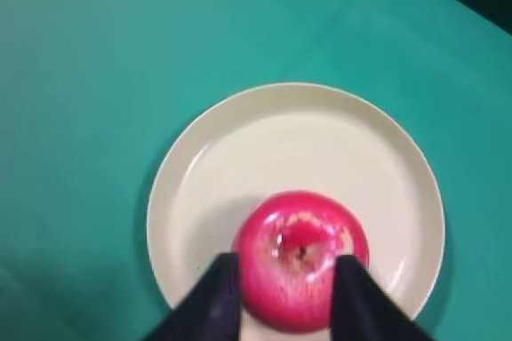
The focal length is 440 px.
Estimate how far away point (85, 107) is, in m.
0.309
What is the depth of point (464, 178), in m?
0.302
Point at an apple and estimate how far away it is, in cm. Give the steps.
Pixel: (289, 242)
Endpoints: (257, 317), (334, 201)
Span in the image = sqrt((334 - 257)^2 + (317 - 201)^2) = 139 px
Physical span: about 7.1 cm
Distance from the camera = focal length * physical span / span in the image = 440 * 7.1 / 139 = 22.5 cm
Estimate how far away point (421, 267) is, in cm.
27.3
